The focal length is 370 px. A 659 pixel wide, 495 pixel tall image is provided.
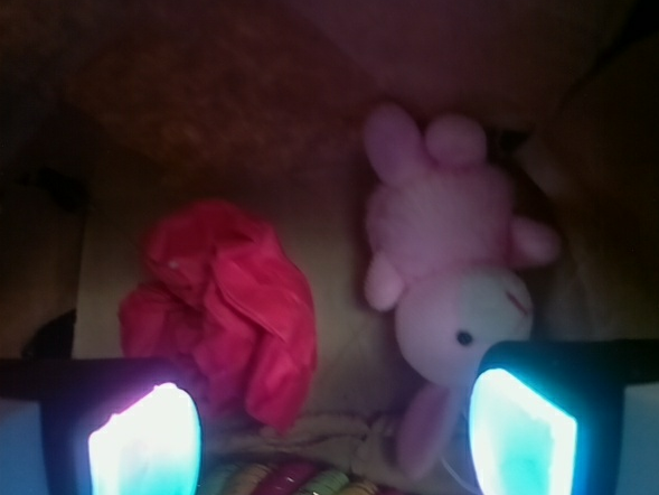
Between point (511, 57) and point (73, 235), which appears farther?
point (73, 235)

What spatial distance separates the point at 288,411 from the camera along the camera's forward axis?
0.087 meters

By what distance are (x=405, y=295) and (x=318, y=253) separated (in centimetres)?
4.0

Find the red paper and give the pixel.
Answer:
[225, 302]

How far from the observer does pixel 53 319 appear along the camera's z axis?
4.86 inches

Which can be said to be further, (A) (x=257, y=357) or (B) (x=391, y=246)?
(B) (x=391, y=246)

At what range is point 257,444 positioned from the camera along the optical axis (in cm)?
12.3

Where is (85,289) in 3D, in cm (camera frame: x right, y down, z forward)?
(-8.9, 1.5, 12.8)

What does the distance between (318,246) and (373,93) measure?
0.190ft

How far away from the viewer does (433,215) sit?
0.363 ft

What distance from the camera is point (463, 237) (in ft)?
0.356

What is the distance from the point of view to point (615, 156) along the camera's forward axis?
91mm

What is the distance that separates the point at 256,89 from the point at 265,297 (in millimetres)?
65

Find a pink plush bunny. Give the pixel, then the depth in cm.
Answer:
(455,280), 10.6 cm

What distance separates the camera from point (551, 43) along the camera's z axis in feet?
0.272

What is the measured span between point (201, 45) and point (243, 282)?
0.201 feet

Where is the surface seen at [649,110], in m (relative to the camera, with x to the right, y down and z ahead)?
(0.072, -0.031, 0.077)

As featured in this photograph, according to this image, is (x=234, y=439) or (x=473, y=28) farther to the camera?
(x=234, y=439)

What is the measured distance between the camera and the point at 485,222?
109mm

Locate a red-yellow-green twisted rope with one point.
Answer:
[308, 494]
